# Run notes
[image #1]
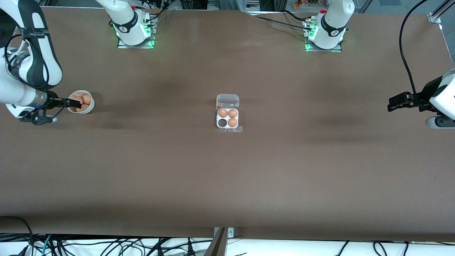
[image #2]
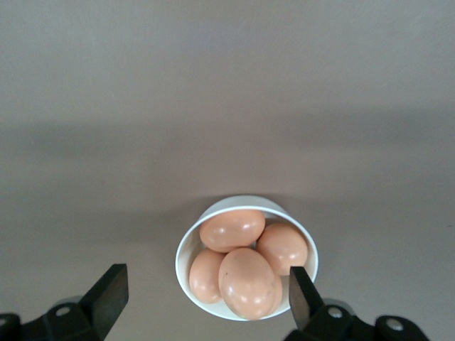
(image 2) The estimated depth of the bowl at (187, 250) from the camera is 24.3 centimetres.
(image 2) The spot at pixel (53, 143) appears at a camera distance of 24.1 centimetres.
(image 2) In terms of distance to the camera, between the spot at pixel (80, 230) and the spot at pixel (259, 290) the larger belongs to the spot at pixel (80, 230).
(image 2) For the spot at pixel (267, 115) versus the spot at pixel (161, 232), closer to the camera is the spot at pixel (267, 115).
